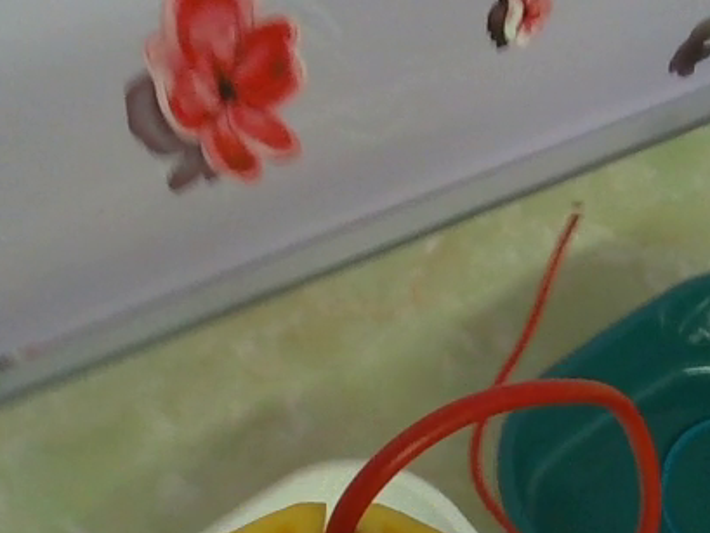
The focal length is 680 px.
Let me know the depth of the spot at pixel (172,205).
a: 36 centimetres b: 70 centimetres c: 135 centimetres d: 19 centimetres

a

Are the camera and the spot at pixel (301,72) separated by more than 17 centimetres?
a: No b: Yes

b

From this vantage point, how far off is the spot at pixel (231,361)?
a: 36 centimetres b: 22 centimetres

a

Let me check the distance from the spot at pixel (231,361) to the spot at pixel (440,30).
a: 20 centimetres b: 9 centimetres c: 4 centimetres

a

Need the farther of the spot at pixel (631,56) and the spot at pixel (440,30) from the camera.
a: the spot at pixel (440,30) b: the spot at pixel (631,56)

b

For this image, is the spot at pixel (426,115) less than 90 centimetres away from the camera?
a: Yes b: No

a

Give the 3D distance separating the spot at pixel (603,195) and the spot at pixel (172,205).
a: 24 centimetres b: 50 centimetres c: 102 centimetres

a

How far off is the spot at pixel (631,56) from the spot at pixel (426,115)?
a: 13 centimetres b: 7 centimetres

a

